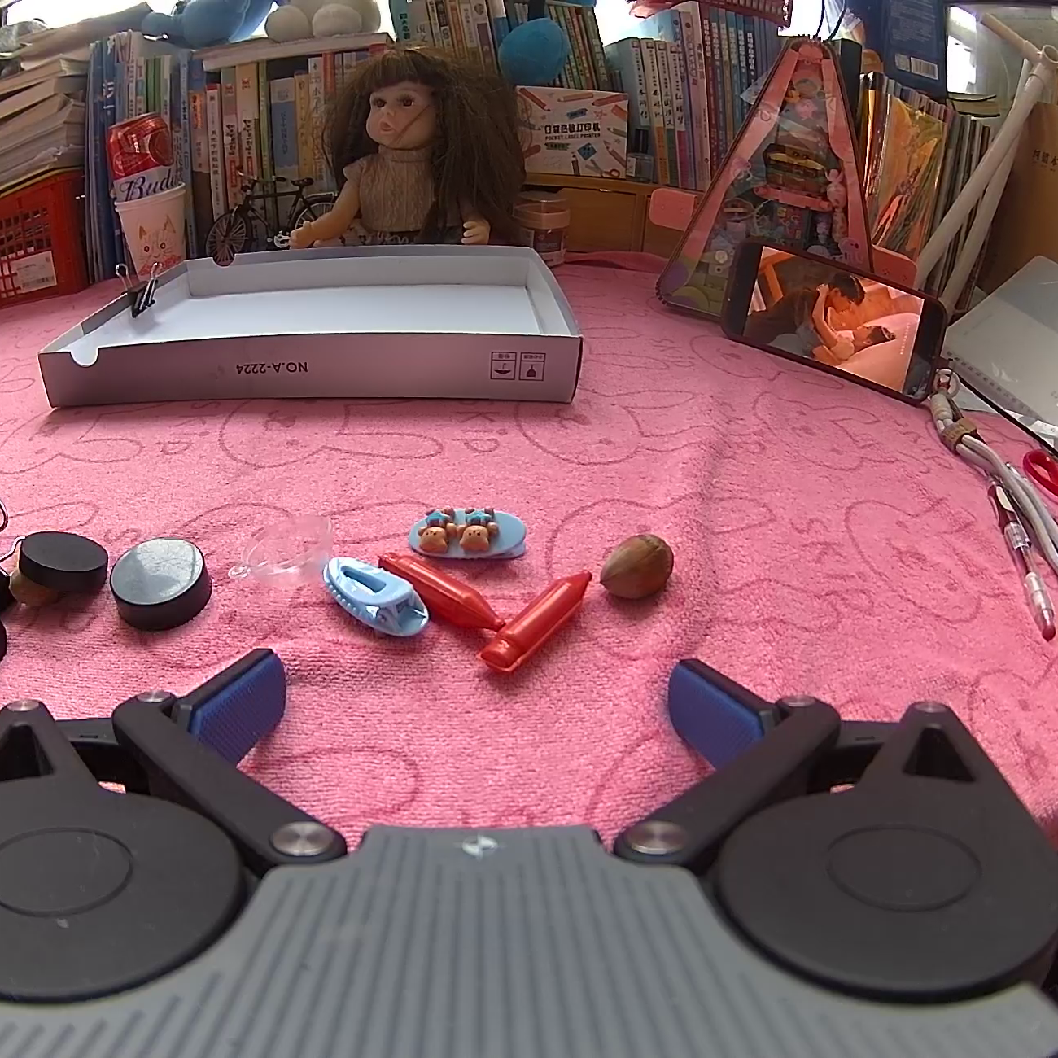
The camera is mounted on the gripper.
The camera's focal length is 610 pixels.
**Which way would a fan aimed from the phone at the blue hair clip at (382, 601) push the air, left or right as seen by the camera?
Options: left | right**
left

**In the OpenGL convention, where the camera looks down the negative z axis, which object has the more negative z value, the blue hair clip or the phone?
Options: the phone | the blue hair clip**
the phone

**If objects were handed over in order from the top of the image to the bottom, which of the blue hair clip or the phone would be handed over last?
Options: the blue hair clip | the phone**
the blue hair clip

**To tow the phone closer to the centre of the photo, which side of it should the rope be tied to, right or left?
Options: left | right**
left

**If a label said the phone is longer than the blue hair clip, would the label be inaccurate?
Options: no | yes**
no

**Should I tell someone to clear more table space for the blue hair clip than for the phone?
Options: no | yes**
no

